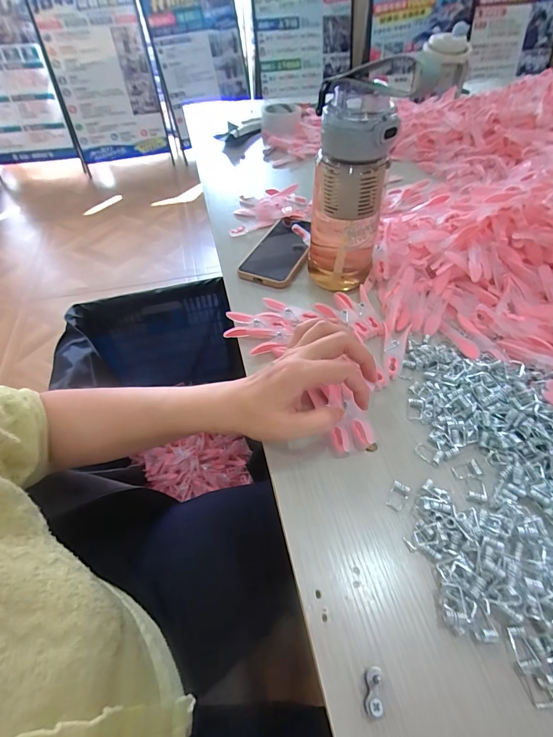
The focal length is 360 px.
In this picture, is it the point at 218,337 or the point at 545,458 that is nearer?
the point at 545,458

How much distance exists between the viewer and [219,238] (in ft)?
1.803

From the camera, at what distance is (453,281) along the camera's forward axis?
0.442 m

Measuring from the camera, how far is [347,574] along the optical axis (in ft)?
0.872

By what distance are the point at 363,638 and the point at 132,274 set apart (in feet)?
5.644

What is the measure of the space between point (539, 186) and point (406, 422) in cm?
34.8

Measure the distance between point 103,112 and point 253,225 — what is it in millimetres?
2082

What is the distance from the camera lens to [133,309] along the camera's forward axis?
1.031 meters

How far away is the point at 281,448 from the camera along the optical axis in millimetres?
328

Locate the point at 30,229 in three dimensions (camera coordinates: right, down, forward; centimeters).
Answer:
(-134.2, -76.0, 194.5)

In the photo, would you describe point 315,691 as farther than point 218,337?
No

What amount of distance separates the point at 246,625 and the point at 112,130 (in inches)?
98.68

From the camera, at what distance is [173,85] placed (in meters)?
2.044

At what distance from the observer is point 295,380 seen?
0.929ft

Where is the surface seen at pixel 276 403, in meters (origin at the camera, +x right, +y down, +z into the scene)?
(0.000, 0.028, 0.288)

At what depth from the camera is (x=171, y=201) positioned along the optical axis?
2035 mm

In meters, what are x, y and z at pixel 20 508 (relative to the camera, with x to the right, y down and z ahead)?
(-0.170, 0.093, 0.237)

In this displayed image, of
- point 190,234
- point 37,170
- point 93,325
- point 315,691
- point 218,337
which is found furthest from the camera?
point 37,170

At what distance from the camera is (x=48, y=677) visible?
0.611ft

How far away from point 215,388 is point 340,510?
0.152 metres

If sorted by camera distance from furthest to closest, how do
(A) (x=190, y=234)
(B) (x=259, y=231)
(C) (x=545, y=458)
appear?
1. (A) (x=190, y=234)
2. (B) (x=259, y=231)
3. (C) (x=545, y=458)

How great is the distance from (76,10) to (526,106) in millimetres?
1468

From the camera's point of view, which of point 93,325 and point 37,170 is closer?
point 93,325
